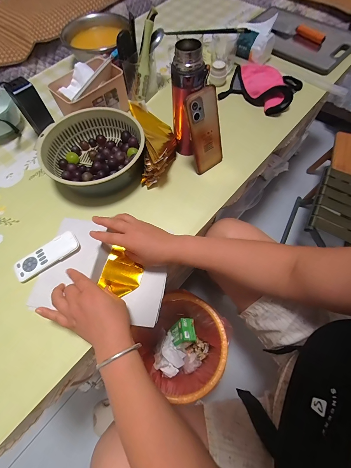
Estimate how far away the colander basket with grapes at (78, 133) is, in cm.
51.3
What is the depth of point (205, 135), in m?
0.46
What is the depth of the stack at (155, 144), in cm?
51.4
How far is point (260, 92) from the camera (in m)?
0.59
